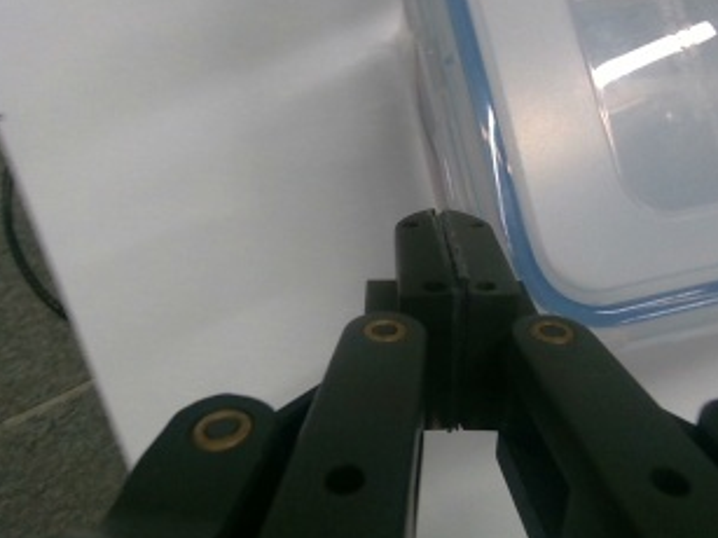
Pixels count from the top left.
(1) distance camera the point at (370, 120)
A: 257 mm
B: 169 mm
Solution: B: 169 mm
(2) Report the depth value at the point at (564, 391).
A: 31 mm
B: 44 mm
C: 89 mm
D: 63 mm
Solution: D: 63 mm
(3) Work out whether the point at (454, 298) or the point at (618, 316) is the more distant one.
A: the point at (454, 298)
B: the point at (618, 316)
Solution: B: the point at (618, 316)
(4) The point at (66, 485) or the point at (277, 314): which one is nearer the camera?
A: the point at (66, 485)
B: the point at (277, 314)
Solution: B: the point at (277, 314)
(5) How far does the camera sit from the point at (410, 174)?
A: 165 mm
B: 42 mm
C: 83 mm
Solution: A: 165 mm
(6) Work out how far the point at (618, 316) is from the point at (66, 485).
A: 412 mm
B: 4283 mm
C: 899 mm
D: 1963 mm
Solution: C: 899 mm
